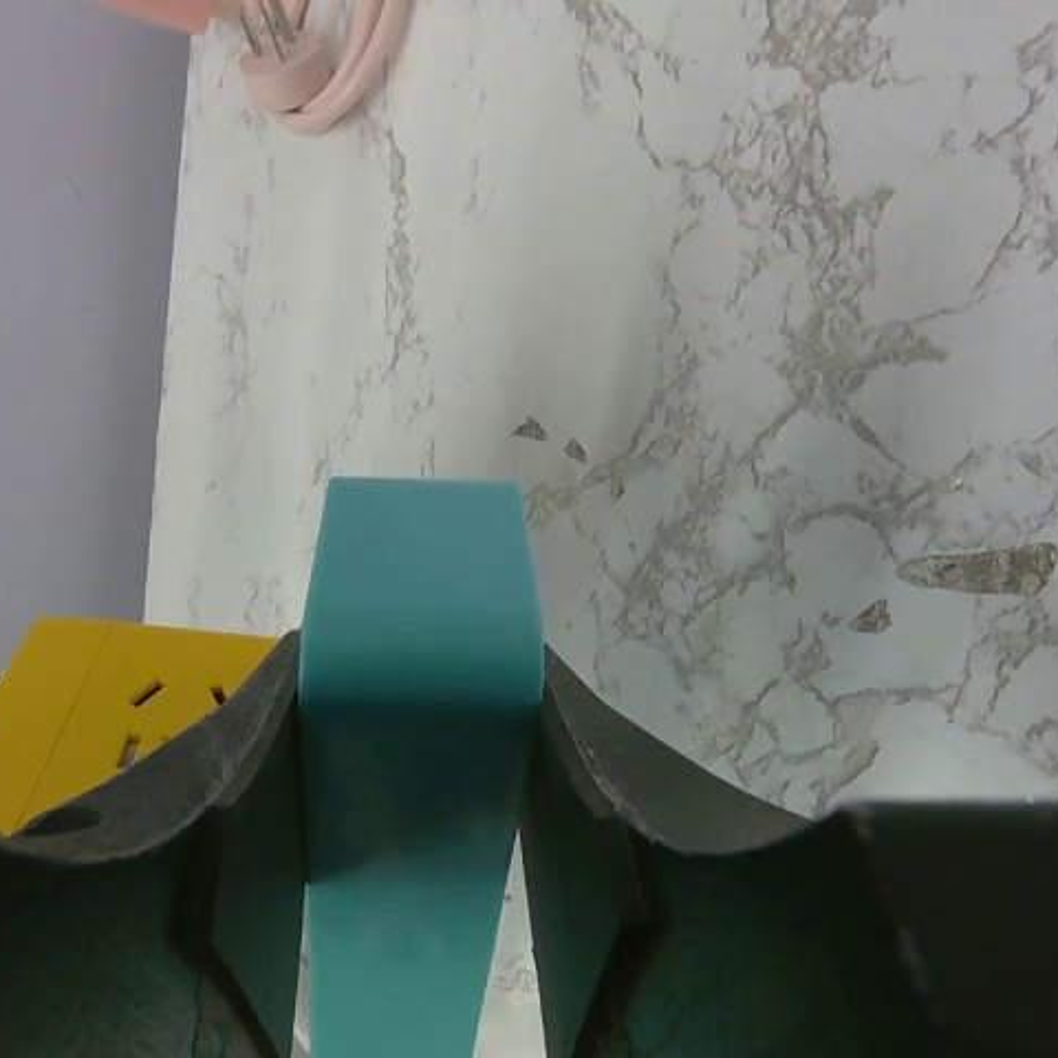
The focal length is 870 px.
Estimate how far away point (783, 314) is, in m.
0.186
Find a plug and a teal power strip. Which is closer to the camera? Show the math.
Plug: pixel (285, 67), depth ~ 33.6 cm
Teal power strip: pixel (422, 629), depth ~ 10.9 cm
Comparison: 10.9 < 33.6
Answer: teal power strip
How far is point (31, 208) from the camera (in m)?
0.519
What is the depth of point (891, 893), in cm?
3.2
